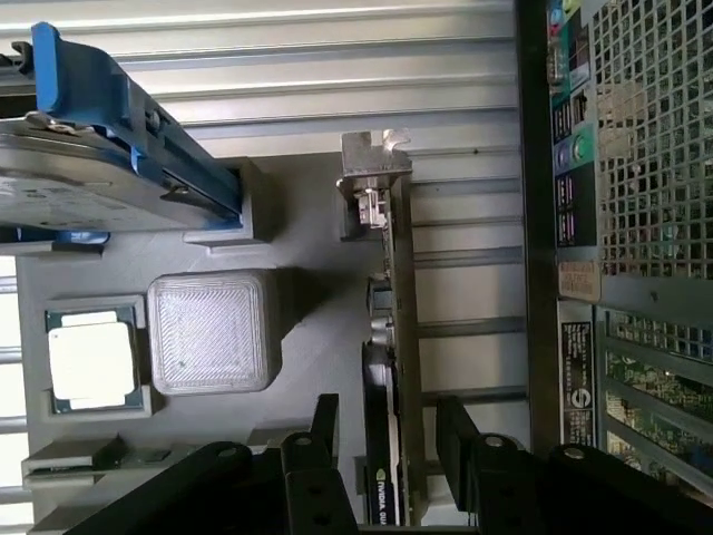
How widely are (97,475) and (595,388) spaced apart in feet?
0.85

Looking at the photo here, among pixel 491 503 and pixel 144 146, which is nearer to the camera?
pixel 491 503

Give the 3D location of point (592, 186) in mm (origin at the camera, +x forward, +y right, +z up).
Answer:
(194, 105, 38)

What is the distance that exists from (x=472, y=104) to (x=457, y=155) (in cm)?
3.0

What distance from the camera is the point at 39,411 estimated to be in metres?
0.24

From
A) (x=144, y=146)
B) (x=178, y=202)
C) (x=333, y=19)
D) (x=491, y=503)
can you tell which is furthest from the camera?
(x=333, y=19)

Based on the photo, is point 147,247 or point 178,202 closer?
point 178,202

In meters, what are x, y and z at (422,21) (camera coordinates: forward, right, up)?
(0.244, 0.038, 0.141)

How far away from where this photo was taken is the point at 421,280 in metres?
0.25

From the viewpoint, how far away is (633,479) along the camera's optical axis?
0.283ft

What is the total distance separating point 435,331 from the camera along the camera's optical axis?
0.25m

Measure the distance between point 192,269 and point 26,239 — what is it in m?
0.08

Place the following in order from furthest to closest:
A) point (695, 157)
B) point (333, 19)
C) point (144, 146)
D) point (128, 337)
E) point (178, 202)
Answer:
point (333, 19) > point (128, 337) > point (178, 202) > point (695, 157) > point (144, 146)

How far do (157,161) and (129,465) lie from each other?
177 mm

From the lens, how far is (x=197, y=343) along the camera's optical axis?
100 millimetres

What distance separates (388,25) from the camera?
0.24 metres

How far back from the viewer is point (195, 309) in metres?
0.10

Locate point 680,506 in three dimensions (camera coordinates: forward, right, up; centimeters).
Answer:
(7.8, 5.8, -4.2)

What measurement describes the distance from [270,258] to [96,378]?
108 mm

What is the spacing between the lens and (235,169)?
202 millimetres

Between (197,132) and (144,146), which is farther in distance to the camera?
(197,132)

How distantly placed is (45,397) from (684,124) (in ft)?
0.99

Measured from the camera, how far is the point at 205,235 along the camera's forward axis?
0.664ft
